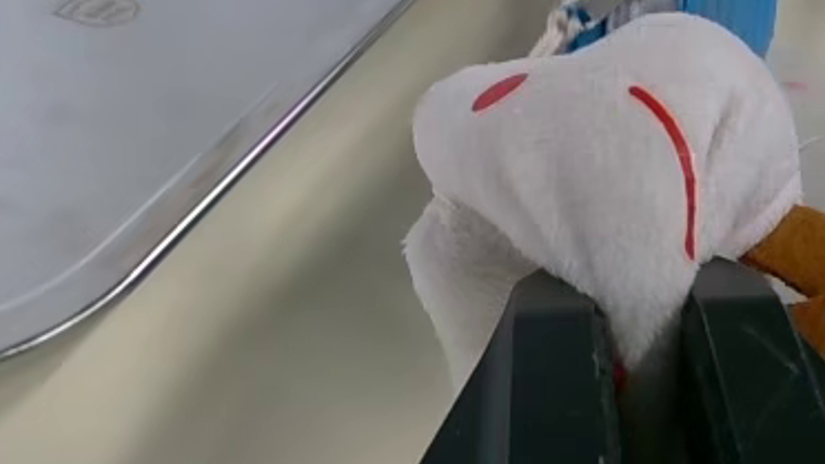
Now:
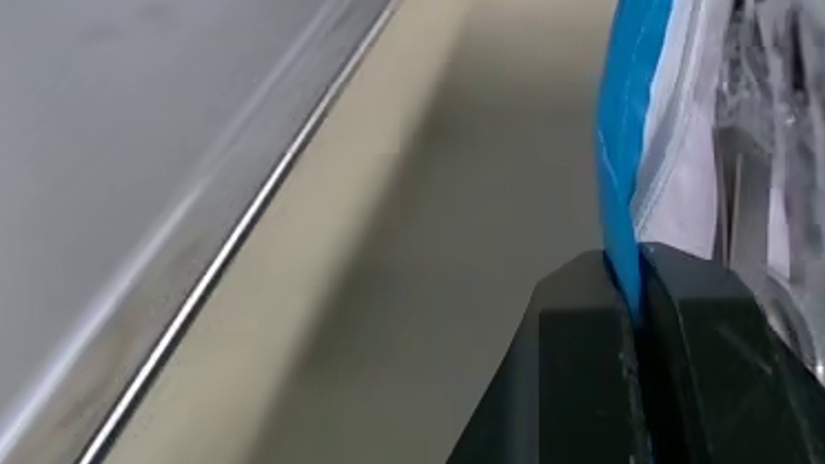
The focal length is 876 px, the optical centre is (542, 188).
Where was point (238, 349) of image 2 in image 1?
[297, 181]
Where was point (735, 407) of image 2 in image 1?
on the gripper
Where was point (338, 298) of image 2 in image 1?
[368, 159]
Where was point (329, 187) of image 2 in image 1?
[373, 94]
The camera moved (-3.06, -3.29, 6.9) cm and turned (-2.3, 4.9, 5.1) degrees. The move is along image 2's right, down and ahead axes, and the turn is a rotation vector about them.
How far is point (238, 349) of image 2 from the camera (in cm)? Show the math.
Match in image 1: (297, 181)
Lens distortion: small
Corrected for the turn = (297, 181) rotated by (2.3, -4.9, -5.1) degrees = (213, 171)
Parallax in y = 171 - 349 = -178 px
Pixels from centre = 171 - 188 = -17 px
Depth = (focal length * move down - pixels from centre * move ahead) / parallax = (876 * (-3.29) - (-17) * 6.9) / (-178) = (-2882.04 - (-117.3)) / (-178) = -2764.74 / (-178) = 15.5 cm
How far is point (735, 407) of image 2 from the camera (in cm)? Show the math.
Match in image 1: it moves with the camera, so can't triangulate
Estimated depth ≈ 6.7 cm
